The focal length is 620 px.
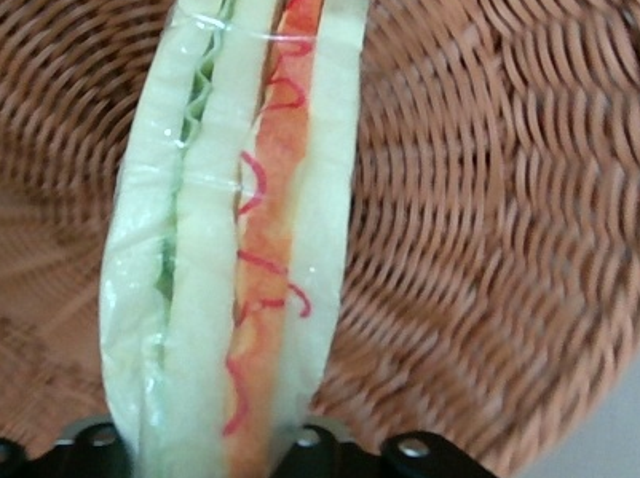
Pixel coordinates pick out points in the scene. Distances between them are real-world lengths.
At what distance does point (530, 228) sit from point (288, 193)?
0.126 metres

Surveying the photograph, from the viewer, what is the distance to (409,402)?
24.9cm

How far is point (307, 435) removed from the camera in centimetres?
12.1

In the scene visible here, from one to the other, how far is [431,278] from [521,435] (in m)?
0.060

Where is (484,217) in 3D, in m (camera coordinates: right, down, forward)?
(0.058, -0.008, 0.227)

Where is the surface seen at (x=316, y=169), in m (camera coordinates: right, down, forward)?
(-0.001, -0.014, 0.125)

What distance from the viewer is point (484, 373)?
23.4 centimetres

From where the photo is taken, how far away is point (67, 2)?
0.190 metres

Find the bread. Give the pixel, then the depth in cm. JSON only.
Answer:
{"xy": [230, 279], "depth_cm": 11.8}

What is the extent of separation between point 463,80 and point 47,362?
19.8 cm

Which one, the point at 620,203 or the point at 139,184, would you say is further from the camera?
the point at 620,203

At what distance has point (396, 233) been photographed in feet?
0.756

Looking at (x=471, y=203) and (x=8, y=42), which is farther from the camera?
(x=471, y=203)

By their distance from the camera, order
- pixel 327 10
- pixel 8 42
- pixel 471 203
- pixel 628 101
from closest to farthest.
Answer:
1. pixel 327 10
2. pixel 628 101
3. pixel 8 42
4. pixel 471 203

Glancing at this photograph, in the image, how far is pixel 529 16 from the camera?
7.11 inches

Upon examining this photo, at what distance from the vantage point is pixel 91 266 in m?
0.236

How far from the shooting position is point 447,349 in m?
0.246

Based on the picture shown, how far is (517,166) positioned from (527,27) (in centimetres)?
5.0
